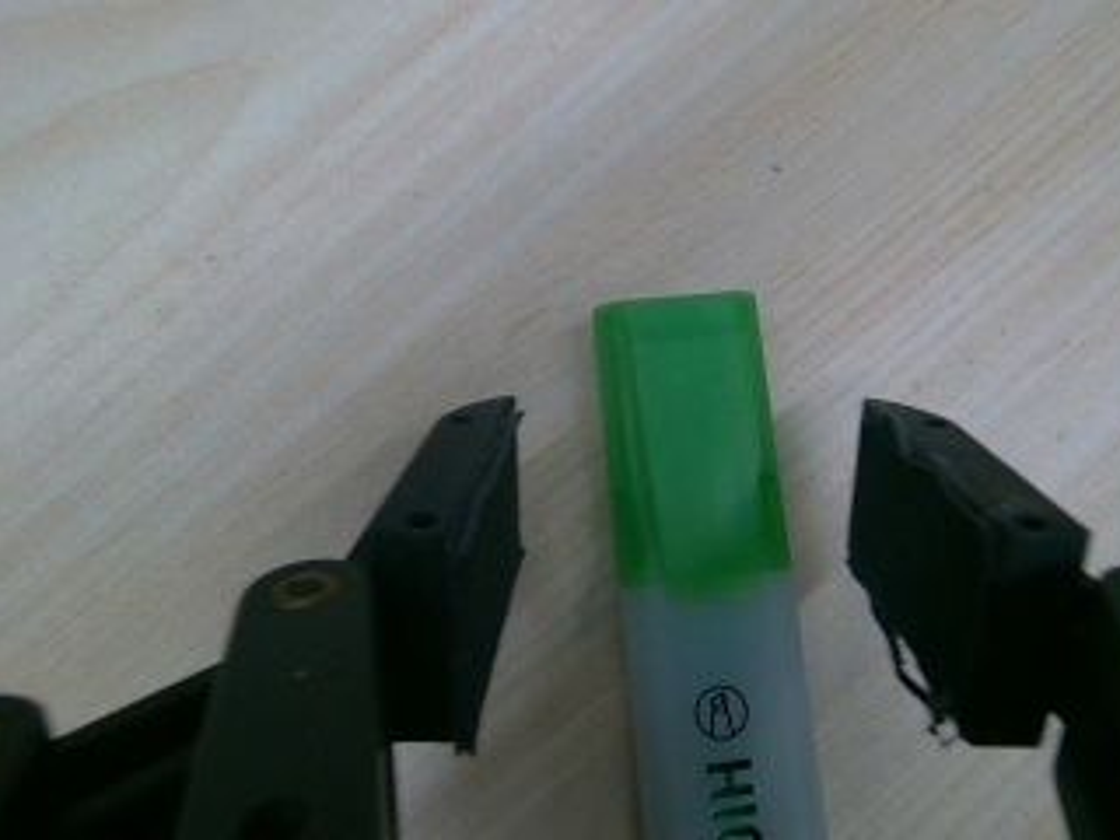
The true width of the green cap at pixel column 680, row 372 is 0.023 m.
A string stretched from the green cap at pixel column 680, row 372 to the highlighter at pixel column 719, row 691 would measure 0.043 m.
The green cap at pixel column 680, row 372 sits 0.105 m from the camera.
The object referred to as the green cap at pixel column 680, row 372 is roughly 0.041 m long.
